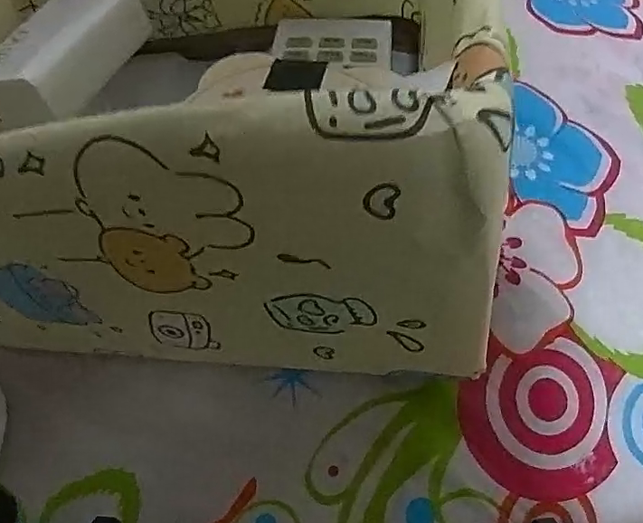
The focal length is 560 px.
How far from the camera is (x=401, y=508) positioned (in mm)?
136

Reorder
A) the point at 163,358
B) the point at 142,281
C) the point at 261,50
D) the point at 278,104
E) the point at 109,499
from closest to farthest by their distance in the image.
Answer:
the point at 278,104, the point at 142,281, the point at 109,499, the point at 163,358, the point at 261,50

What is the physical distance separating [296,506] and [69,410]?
8.0cm

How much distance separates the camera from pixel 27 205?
91mm

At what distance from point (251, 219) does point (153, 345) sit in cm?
7.1

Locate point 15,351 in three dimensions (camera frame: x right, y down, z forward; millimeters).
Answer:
(-108, 27, 174)

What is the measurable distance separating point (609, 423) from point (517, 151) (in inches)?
4.09

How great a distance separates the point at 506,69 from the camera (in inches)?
3.05

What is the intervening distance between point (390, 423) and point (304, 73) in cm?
10.9

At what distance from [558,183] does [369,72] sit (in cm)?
7.8

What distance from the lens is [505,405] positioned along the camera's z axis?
14.8 centimetres

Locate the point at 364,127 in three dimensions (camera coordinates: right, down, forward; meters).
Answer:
(0.006, -0.018, 0.074)

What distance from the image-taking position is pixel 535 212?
0.182m

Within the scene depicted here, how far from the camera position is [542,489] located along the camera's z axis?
0.134 meters

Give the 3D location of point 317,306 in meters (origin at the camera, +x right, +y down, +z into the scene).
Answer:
(-0.001, 0.009, 0.114)

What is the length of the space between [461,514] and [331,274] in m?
0.079

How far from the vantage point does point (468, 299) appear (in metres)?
0.105

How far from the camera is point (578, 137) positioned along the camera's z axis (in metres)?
0.200

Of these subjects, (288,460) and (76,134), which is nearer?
(76,134)

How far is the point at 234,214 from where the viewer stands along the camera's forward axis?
90 mm

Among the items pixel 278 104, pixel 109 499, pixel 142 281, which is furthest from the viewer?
pixel 109 499

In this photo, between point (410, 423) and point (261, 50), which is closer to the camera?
point (410, 423)

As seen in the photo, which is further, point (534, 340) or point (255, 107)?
point (534, 340)
